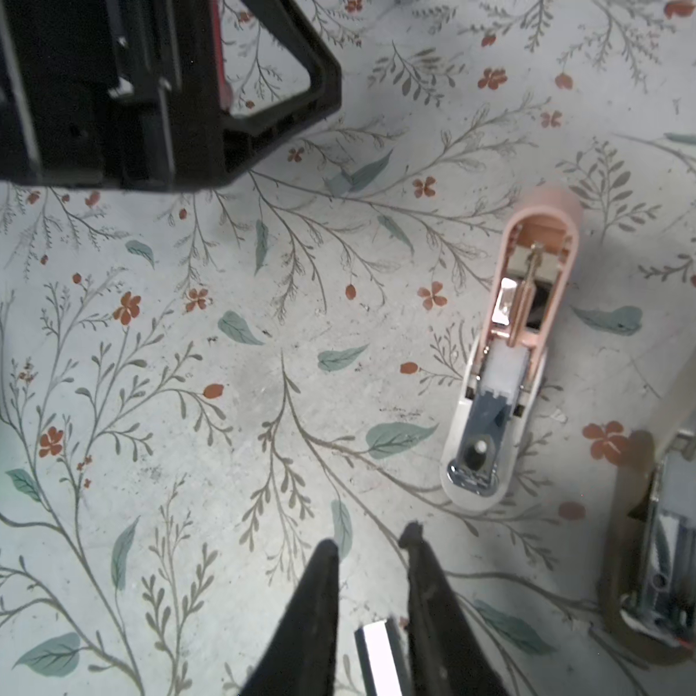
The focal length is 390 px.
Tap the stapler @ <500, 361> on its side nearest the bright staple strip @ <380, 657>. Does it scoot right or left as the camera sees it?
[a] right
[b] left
a

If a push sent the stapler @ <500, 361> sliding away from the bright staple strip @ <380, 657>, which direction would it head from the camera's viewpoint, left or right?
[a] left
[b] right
b

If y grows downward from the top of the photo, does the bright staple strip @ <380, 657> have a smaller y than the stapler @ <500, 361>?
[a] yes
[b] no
b

